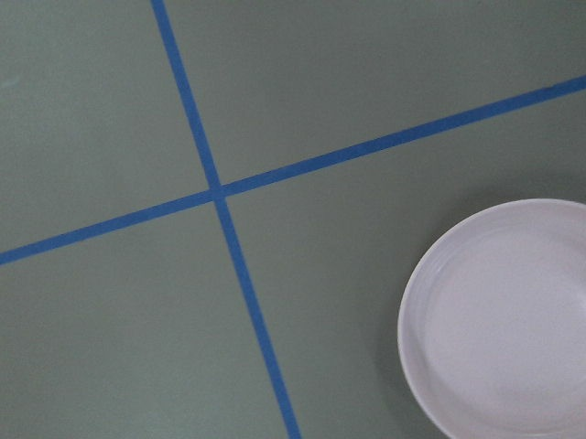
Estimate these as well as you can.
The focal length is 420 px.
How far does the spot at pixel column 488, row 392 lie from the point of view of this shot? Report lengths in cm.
32.4 centimeters

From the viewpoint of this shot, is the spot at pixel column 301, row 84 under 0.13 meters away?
no

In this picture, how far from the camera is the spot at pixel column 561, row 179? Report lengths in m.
0.319 meters

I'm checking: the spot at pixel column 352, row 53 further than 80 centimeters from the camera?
no

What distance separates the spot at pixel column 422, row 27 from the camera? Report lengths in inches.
12.8 inches

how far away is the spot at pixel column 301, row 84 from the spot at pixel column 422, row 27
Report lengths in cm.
10.1 centimeters

